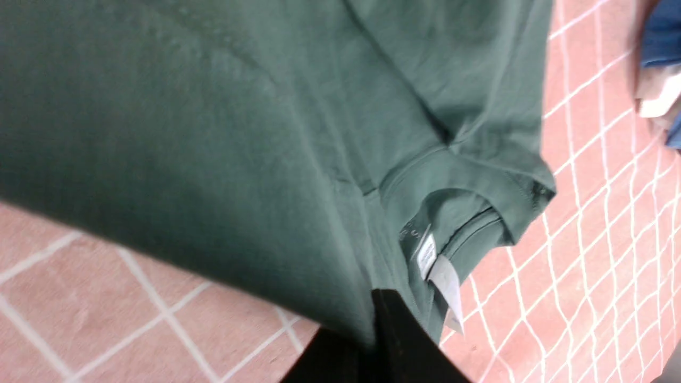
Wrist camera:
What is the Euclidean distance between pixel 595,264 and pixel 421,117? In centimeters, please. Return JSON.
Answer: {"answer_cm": 27.4}
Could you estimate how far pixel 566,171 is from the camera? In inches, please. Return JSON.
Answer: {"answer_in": 14.6}
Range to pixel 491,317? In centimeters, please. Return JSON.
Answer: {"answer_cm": 36.2}
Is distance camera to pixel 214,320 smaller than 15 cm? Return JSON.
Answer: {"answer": false}
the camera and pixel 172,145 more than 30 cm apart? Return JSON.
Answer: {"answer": false}
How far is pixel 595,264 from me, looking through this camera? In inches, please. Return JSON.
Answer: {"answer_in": 17.4}
